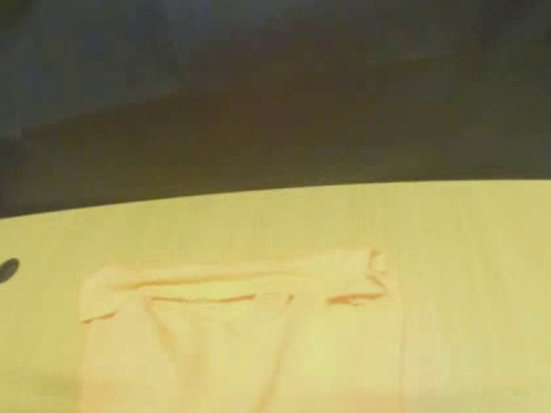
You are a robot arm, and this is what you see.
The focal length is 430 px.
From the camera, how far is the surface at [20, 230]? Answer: around 693 mm
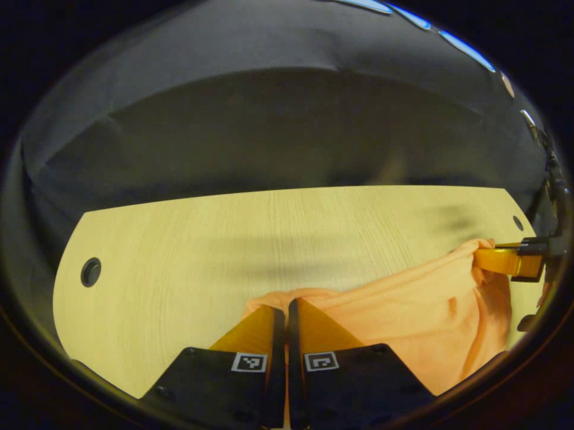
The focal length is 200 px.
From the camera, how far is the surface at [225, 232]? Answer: around 253 mm
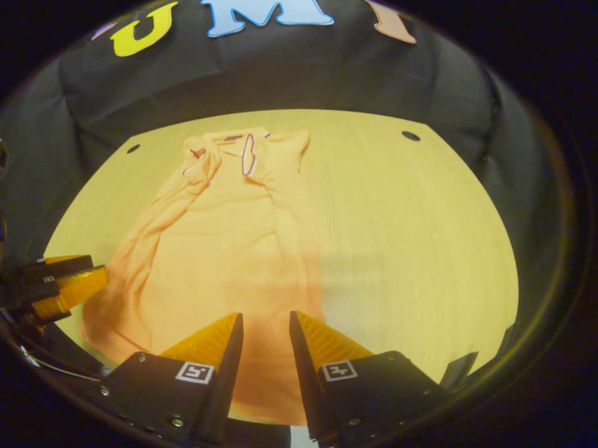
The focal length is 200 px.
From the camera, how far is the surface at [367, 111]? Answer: around 515 mm
